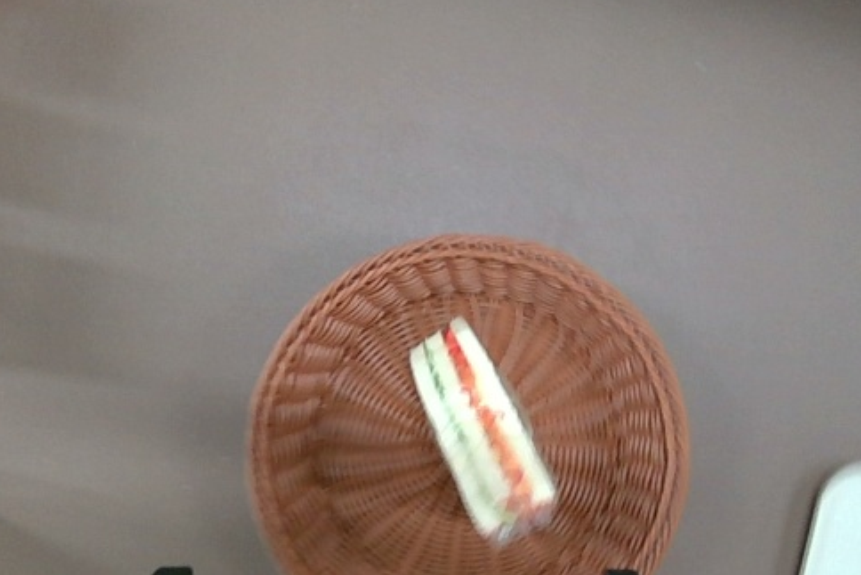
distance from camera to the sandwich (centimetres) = 41
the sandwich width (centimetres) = 5
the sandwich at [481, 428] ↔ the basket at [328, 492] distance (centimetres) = 15
